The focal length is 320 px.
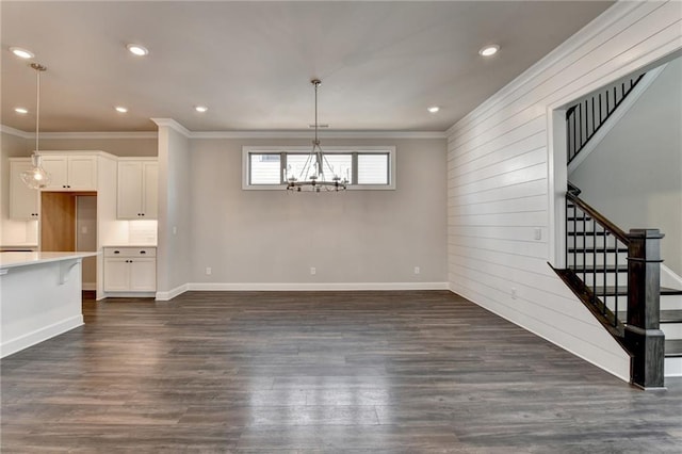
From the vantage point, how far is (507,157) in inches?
164

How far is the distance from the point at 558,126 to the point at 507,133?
33.0 inches

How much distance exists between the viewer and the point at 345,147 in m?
6.21

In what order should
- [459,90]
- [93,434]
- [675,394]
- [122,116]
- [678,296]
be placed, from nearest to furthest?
[93,434]
[675,394]
[678,296]
[459,90]
[122,116]

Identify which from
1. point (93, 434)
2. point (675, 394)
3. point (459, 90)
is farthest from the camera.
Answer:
point (459, 90)

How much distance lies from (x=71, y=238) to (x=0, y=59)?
3.57m

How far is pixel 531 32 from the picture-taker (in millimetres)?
2926

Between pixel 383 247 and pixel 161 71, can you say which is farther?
pixel 383 247

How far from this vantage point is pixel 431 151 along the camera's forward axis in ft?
20.5

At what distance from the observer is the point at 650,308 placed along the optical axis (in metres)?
2.48

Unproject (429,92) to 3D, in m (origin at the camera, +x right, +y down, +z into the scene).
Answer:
(1.20, -1.82, 4.29)

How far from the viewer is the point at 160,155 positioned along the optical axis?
539cm

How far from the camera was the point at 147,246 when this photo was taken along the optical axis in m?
5.51

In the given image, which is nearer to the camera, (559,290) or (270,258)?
(559,290)

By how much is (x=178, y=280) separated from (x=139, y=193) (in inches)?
69.2

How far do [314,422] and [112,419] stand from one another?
1341 millimetres

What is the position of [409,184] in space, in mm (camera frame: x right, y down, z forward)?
(1348, -825, 6238)

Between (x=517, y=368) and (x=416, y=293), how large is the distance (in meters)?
3.04

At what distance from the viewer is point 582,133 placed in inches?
181

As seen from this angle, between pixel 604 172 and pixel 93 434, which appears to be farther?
pixel 604 172

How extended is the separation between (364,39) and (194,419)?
340cm

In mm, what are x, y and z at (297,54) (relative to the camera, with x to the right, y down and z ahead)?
(-445, -1776, 3283)

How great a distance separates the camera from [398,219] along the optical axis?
6.22 metres
